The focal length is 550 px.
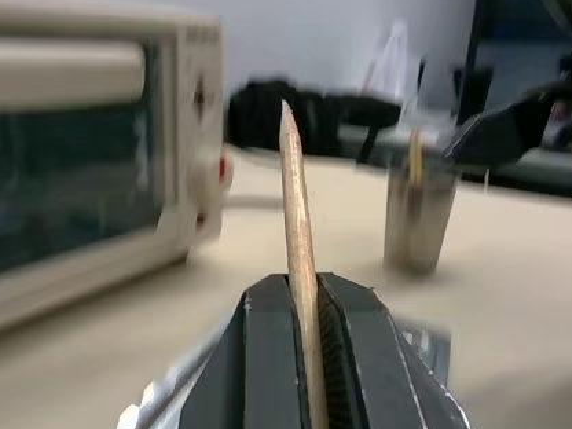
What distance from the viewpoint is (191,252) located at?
0.476 m

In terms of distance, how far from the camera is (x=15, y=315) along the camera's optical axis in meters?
0.294

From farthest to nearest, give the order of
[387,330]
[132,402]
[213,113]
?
1. [213,113]
2. [132,402]
3. [387,330]

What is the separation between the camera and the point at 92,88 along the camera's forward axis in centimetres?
27.1

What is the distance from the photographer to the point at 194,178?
0.411 metres

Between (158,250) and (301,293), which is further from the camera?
(158,250)

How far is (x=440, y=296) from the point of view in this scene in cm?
42.4

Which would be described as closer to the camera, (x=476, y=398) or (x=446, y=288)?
(x=476, y=398)

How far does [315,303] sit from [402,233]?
39.1 cm

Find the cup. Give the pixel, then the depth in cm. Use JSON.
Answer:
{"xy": [418, 220], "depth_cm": 46.0}

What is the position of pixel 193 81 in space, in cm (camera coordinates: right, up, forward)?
(-6.7, 9.4, 39.2)

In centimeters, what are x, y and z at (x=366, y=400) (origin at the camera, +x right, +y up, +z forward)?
(0.9, -2.2, 6.2)

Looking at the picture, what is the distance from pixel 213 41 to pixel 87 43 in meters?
0.132

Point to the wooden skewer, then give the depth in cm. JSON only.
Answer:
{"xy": [297, 270], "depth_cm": 9.6}

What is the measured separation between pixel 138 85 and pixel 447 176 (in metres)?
0.269

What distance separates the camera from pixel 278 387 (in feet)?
0.208

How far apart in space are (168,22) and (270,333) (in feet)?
1.033

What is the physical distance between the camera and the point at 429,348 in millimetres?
336

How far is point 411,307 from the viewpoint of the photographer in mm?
402
